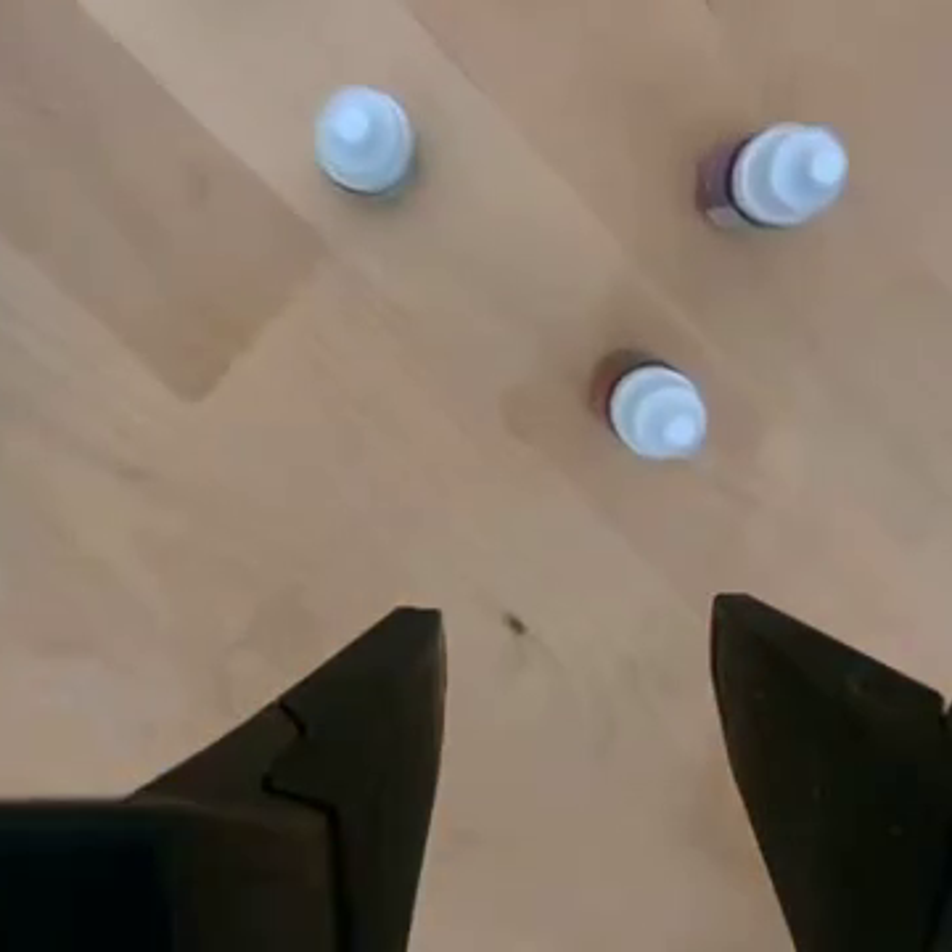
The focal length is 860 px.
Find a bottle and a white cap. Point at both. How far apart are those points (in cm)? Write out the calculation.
Bottle: at (773, 175), depth: about 16.2 cm
White cap: at (363, 122), depth: about 15.4 cm
Difference in the image plane: about 7.7 cm
Depth difference = 16.2 - 15.4 = 0.8 cm
Straight-line distance = sqrt(difference in the image plane^2 + depth difference^2) = sqrt(7.7^2 + 0.8^2) = 7.7 cm
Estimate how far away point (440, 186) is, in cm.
18.7
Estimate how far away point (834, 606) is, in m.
0.220
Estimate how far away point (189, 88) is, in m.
0.178
